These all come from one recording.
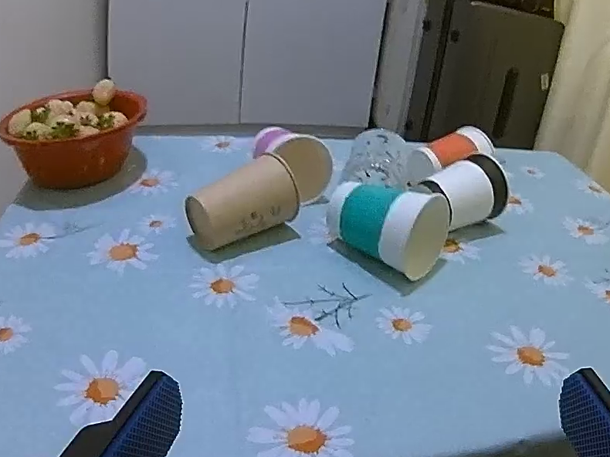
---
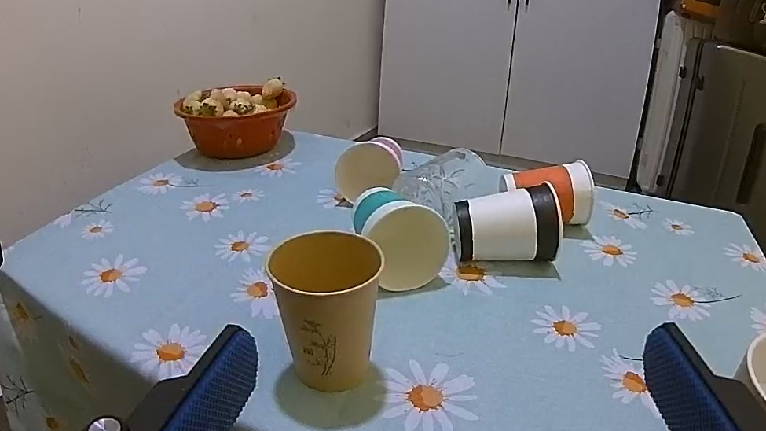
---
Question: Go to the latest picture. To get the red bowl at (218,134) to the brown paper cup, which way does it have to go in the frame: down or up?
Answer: Down

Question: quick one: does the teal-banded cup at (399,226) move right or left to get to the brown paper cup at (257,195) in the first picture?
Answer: Left

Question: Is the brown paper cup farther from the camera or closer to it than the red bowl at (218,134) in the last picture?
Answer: Closer

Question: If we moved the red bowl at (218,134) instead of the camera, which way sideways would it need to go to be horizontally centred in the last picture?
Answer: Right

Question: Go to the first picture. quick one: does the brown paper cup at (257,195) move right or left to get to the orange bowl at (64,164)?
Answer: Left

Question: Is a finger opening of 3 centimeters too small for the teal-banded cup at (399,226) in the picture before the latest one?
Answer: Yes

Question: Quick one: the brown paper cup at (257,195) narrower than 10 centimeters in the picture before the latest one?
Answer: Yes

